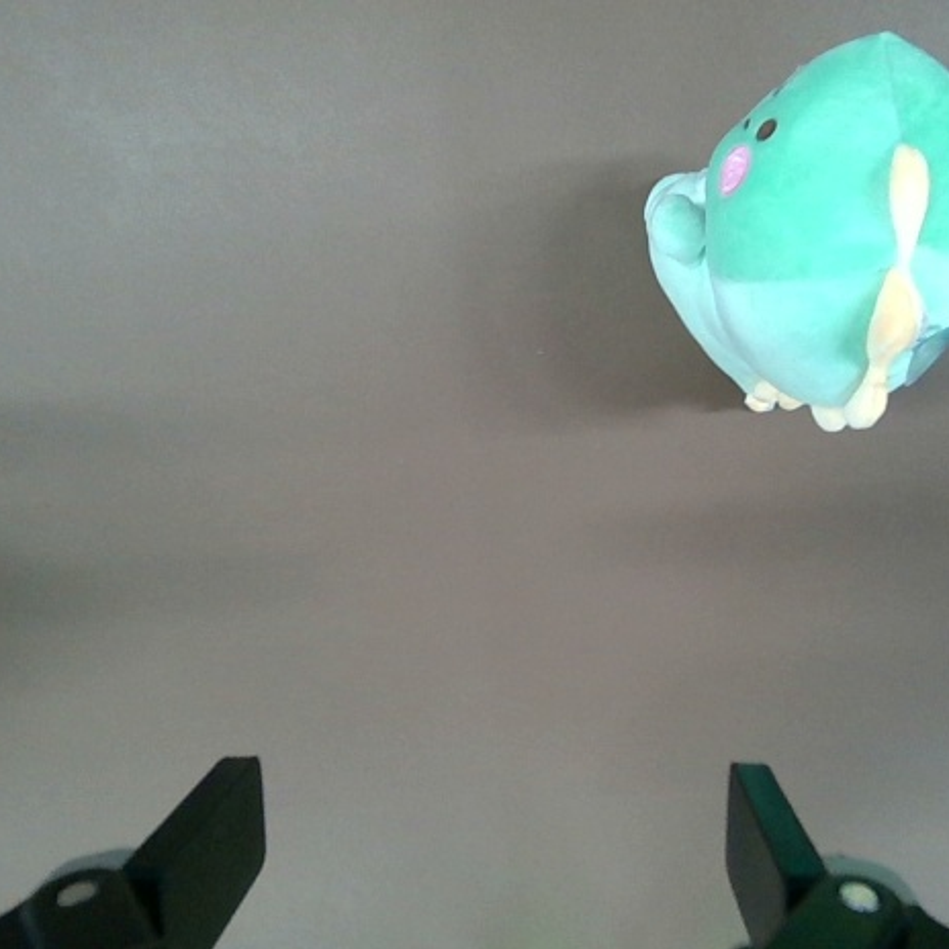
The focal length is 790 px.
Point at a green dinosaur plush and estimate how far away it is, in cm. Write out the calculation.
Location: (825, 256)
Opposite edges: (748, 113), (942, 353)
Apparent size = √((942 - 748)² + (353 - 113)²) = 309 px
Physical size ≈ 10.9 cm
Depth = focal length · physical size / apparent size = 790 · 10.9 / 309 = 27.9 cm
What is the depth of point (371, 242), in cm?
42.3
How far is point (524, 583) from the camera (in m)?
0.486
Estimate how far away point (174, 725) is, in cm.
51.8
